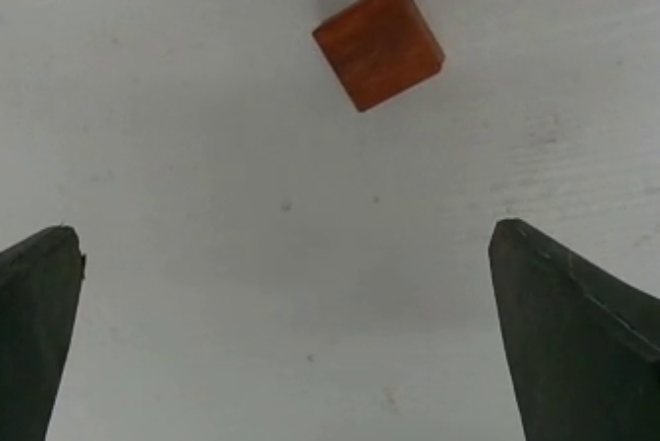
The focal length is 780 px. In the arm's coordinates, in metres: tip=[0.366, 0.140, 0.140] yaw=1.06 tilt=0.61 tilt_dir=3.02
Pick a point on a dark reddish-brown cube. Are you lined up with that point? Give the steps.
Dark reddish-brown cube: at (380, 48)
Going straight down, the gripper lands at: (380, 104)
Offset right in the image ≈ 0.001 m
Offset up in the image ≈ 0.017 m
Image right, in the arm's axes = (cos(yaw), sin(yaw)) = (cos(1.06), sin(1.06)) = (0.489, 0.872)
Image up, in the arm's axes = (-sin(yaw), cos(yaw)) = (-0.872, 0.489)
Move = offset right × image right + offset up × image up = 0.001 × (0.489, 0.872) + 0.017 × (-0.872, 0.489) = (-0.014, 0.009) m
New position = tip + move = (0.366, 0.140) + (-0.014, 0.009) = (0.352, 0.149) m
Length of the move = √((-0.014)² + 0.009²) = 0.017 m
Lined up (within 0.02 m)? 0.017 < 0.02, so yes
